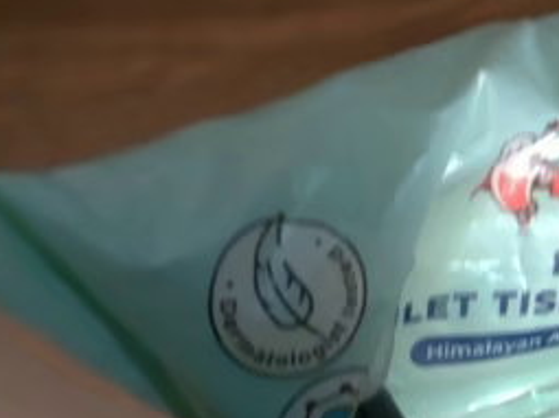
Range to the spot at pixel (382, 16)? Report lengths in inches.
Depth: 14.7 in.
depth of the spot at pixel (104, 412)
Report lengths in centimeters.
The spot at pixel (104, 412) sits about 30.1 cm away.
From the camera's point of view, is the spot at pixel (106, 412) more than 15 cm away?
yes
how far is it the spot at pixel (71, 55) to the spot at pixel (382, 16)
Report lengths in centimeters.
roughly 16.4 cm
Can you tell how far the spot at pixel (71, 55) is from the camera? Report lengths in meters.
Maybe 0.302 m.
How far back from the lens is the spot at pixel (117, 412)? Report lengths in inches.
It's about 12.0 in away.
